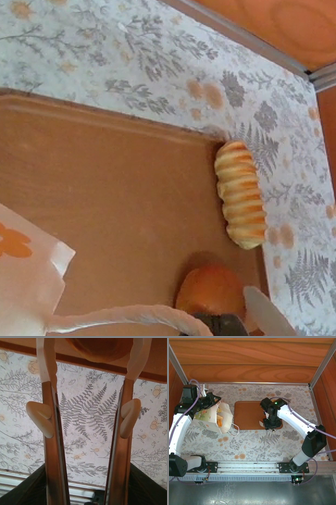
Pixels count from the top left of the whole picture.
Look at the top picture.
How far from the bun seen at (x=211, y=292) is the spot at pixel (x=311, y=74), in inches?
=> 25.2 in
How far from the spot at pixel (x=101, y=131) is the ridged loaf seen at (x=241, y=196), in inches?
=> 7.9 in
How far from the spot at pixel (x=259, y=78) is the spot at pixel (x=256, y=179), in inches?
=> 9.4 in
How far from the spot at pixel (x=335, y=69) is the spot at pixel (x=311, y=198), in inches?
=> 12.6 in
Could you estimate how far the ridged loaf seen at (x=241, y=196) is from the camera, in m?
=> 0.547 m
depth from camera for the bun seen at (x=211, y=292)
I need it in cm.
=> 46.7 cm
